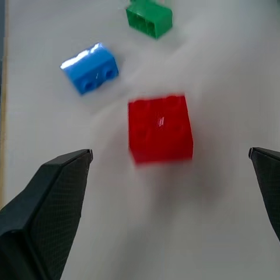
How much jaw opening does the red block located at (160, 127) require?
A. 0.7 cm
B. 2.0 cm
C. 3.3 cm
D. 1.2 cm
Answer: C
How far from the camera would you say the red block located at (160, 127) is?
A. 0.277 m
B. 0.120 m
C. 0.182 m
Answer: B
